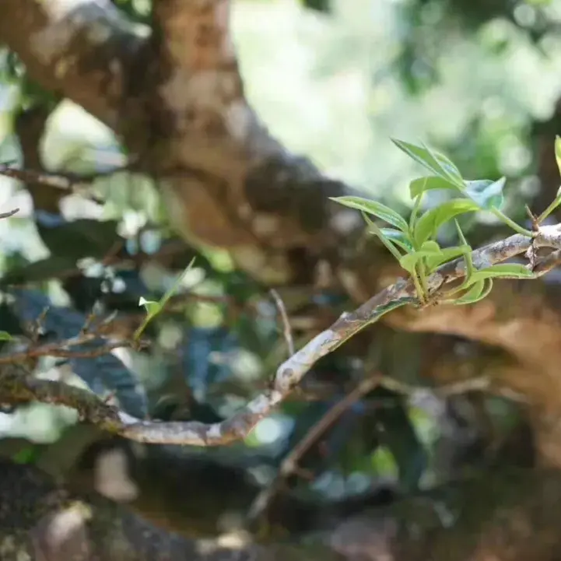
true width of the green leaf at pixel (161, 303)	0.4 inches.
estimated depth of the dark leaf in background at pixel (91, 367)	28.9 inches.
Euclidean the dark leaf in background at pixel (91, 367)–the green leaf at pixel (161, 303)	9.7 inches.
